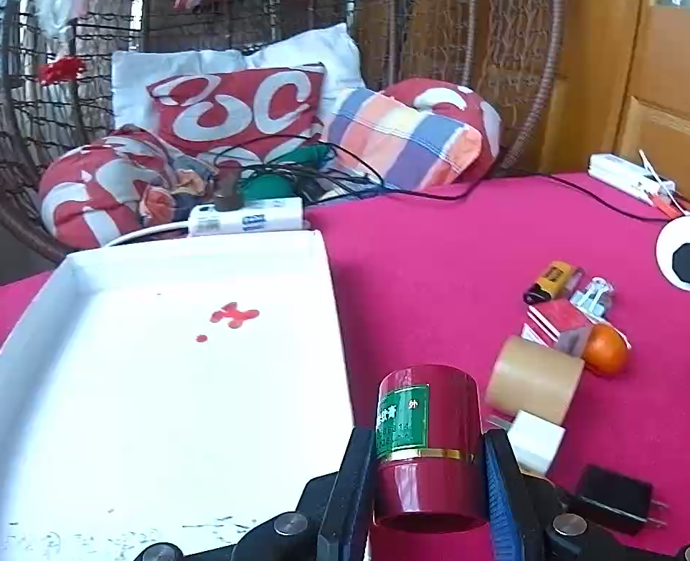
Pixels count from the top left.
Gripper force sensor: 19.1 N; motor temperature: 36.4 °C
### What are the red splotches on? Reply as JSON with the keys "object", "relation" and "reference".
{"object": "red splotches", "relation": "in", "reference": "white tray"}

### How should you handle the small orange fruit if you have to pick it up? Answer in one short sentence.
Grip it gently so that it doesn't get squashed or roll away.

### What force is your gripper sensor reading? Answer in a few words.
19.1 N

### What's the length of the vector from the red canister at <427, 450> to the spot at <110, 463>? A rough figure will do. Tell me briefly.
They're about 218 millimeters apart.

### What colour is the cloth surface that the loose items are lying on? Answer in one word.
Pink

